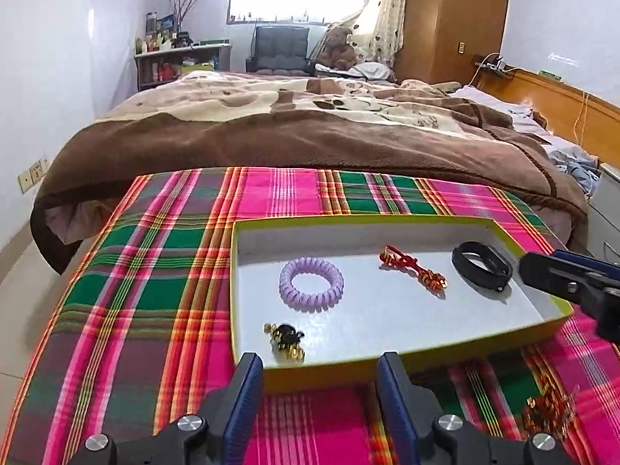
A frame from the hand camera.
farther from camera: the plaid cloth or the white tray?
the white tray
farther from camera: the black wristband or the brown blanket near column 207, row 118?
the brown blanket
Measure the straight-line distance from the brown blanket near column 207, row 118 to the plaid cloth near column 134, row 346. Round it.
0.74 m
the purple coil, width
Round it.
0.05 m
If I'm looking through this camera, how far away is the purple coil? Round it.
0.27 m
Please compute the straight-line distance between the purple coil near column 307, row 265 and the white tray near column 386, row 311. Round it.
0.08 m
